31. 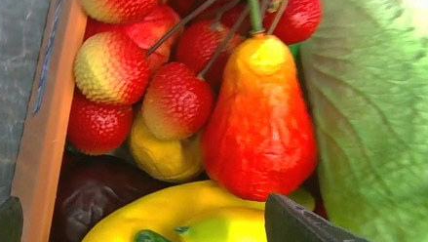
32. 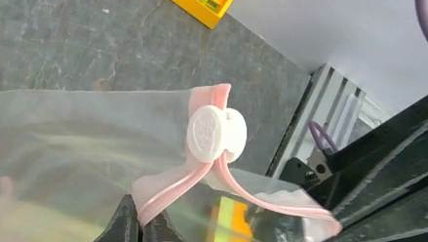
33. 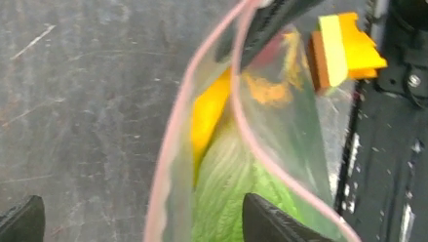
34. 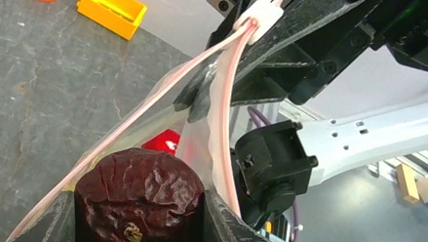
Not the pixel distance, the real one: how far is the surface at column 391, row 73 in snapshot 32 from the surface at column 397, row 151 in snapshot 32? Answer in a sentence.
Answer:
The distance of the surface at column 391, row 73 in snapshot 32 from the surface at column 397, row 151 in snapshot 32 is about 570 mm.
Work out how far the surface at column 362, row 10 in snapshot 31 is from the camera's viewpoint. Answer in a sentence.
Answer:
From the lens, the surface at column 362, row 10 in snapshot 31 is about 246 mm away.
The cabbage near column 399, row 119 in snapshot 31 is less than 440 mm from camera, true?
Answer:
Yes.
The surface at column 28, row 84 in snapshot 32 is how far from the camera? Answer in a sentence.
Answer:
The distance from the camera to the surface at column 28, row 84 in snapshot 32 comes out to 511 mm.
